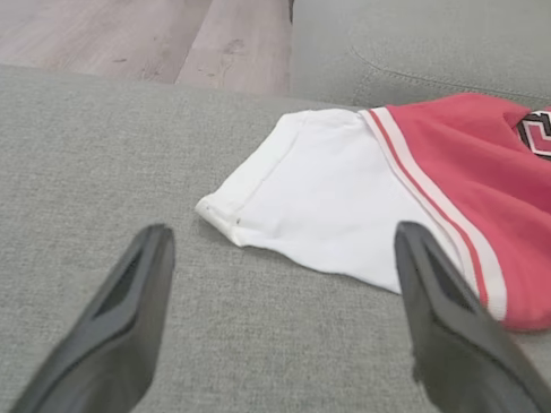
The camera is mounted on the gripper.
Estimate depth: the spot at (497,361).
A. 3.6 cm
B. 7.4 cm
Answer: B
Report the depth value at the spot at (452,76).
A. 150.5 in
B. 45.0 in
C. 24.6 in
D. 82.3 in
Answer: C
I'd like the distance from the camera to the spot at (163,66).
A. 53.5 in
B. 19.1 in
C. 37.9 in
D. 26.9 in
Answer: A
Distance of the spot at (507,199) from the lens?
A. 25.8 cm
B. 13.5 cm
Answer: A
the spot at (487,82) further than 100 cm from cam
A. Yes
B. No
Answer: B
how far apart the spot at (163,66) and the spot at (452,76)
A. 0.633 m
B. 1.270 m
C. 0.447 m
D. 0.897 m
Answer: D
